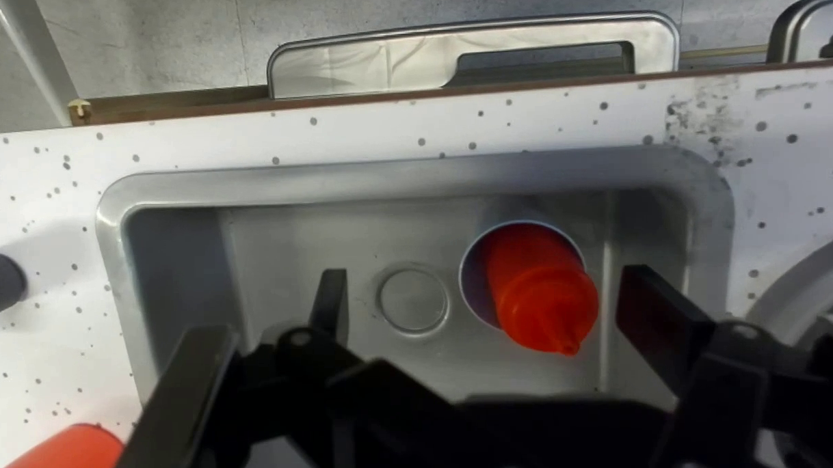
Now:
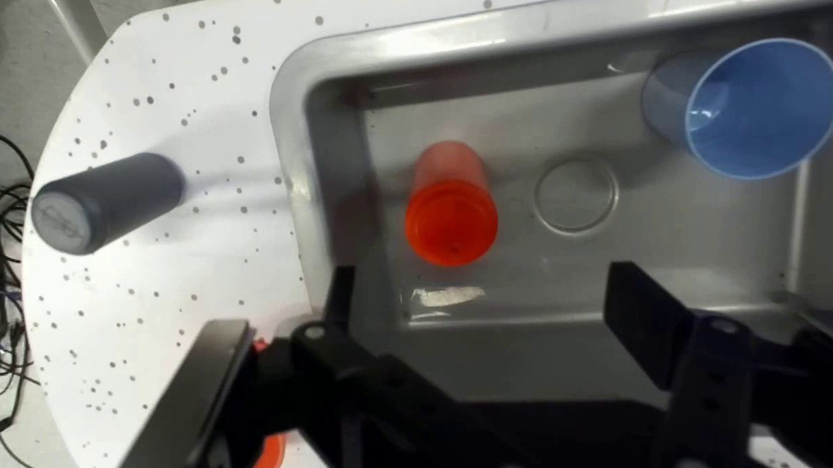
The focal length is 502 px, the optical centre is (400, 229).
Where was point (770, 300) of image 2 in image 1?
hidden
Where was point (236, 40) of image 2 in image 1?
[67, 166]
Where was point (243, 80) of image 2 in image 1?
[74, 201]
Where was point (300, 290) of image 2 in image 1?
[130, 384]
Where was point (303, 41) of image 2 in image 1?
[123, 174]
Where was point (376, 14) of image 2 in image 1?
[184, 157]
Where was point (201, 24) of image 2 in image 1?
[36, 150]
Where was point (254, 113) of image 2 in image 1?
[84, 228]
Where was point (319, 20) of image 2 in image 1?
[135, 157]
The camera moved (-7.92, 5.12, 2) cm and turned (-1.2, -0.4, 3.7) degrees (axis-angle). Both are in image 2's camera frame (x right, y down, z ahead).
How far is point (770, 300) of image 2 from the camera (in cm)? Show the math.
In image 1: hidden, so can't triangulate
Depth ≈ 25.4 cm
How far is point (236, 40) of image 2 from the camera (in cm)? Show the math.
In image 1: (67, 166)
Lens distortion: small
Corrected for the turn = (67, 166) rotated by (1.2, 0.4, -3.7) degrees = (68, 177)
Disparity in x = 68 - 236 = -168 px
Pixels from centre = 68 - 400 = -332 px
Depth = (focal length · move right - pixels from centre · move ahead) / disparity = (502 · (-7.92) - (-332) · 2) / (-168) = (-3975.84 - (-664)) / (-168) = -3311.84 / (-168) = 19.7 cm
